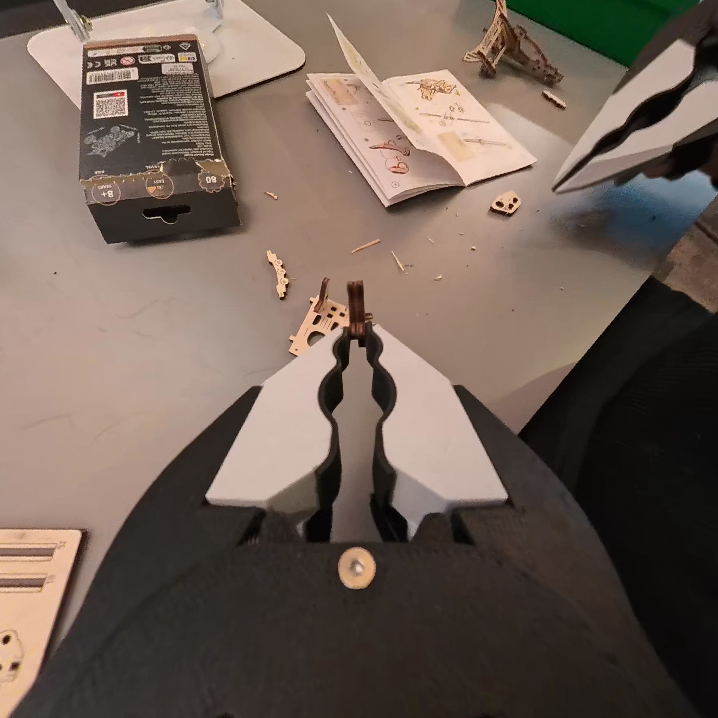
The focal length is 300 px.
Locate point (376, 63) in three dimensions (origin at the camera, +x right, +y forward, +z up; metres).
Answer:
(0.020, 0.339, 0.333)

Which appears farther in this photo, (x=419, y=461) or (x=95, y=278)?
(x=95, y=278)

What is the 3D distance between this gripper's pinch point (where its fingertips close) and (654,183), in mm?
379

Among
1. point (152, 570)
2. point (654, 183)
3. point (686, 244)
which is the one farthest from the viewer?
point (686, 244)

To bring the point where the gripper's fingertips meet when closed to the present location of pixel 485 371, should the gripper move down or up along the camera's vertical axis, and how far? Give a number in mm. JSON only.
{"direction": "down", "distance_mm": 24}

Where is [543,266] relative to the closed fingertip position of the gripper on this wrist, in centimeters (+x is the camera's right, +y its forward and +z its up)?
(15.5, 10.1, 6.2)

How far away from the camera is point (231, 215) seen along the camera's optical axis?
0.224m

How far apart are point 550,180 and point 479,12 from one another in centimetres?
31.9

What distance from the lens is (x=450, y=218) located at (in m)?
0.262

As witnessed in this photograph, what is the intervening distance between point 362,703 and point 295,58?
0.466 metres

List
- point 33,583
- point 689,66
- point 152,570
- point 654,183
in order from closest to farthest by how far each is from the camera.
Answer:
point 152,570 < point 33,583 < point 689,66 < point 654,183

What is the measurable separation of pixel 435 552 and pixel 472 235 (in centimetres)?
26.2

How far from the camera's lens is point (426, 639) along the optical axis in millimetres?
42

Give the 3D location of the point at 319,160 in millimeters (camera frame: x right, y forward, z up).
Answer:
(-36, 273, 180)

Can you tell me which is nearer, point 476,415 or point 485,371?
point 476,415

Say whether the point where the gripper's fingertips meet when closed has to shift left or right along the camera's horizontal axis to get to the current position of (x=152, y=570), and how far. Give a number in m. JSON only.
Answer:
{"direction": "left", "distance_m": 0.036}

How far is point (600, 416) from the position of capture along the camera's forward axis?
204mm

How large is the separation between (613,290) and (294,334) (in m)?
0.262

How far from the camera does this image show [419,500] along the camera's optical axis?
0.216 ft

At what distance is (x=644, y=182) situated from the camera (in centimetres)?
30.7

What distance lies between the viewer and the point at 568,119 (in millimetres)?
337

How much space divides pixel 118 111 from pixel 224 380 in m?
0.226

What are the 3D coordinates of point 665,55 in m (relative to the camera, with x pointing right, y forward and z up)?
(0.206, 0.202, 0.204)

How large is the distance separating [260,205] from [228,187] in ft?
0.106

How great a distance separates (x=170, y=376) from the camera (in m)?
0.187

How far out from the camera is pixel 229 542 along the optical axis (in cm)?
5.6

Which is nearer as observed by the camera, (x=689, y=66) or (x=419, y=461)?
(x=419, y=461)
